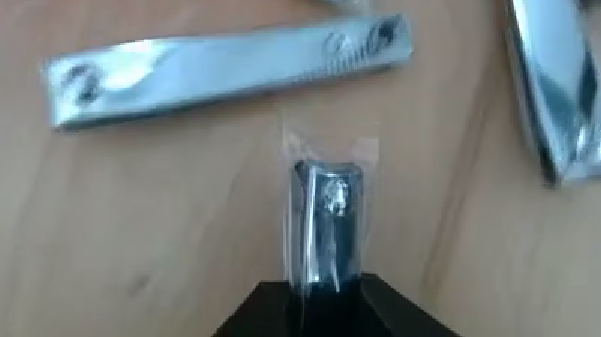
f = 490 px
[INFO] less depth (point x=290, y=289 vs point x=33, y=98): Point x=290, y=289
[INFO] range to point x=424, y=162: 5.0 inches
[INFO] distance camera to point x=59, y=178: 4.6 inches
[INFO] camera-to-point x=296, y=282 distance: 3.8 inches
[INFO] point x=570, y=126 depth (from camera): 4.7 inches
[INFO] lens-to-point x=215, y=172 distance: 4.7 inches
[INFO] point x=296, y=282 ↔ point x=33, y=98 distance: 3.2 inches
